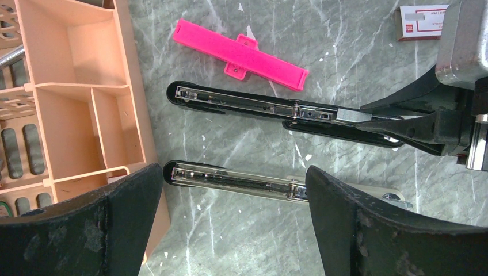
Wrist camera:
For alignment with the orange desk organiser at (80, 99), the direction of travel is left.
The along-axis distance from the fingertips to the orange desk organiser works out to 110 mm.
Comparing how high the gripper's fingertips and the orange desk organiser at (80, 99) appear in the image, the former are lower.
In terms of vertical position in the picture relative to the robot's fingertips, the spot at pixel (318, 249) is further down.
